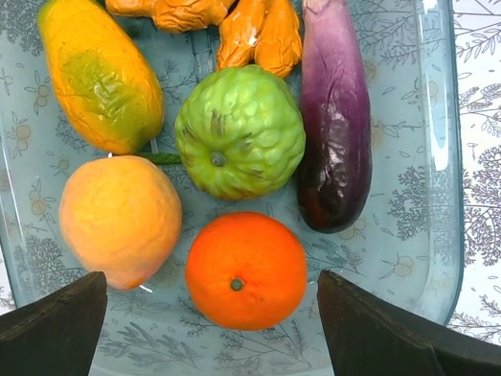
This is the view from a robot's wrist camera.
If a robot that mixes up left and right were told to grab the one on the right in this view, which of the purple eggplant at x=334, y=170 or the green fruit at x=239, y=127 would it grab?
The green fruit.
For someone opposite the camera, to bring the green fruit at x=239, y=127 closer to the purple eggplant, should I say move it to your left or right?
Left.
